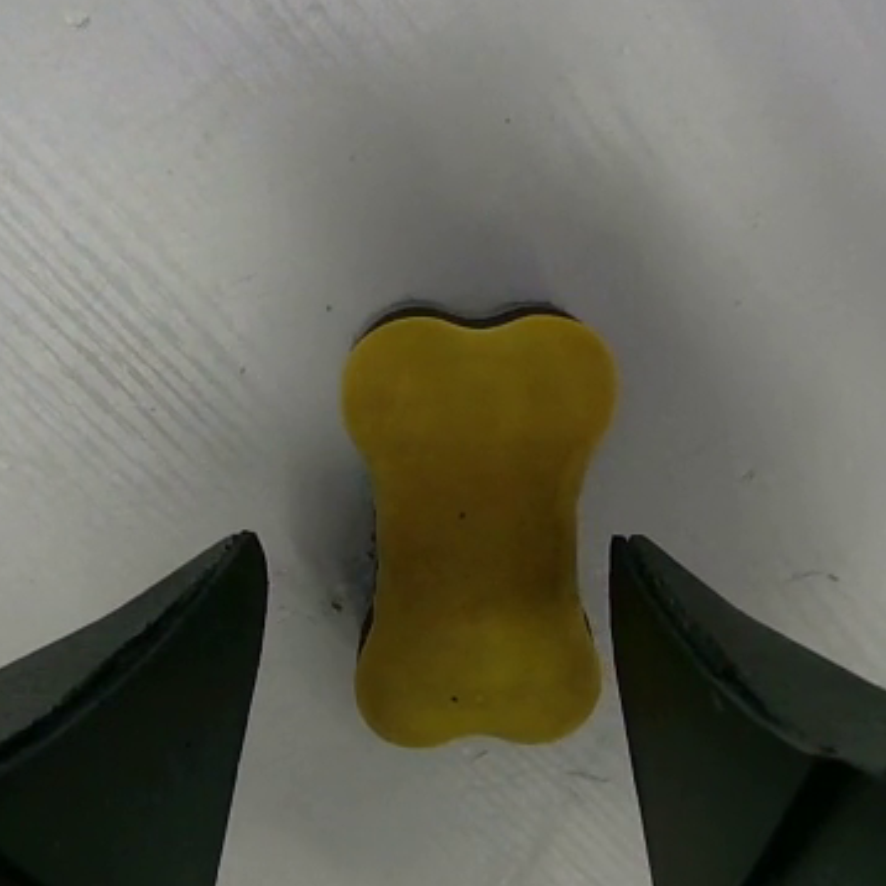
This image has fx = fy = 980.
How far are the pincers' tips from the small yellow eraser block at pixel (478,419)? 2.3 centimeters
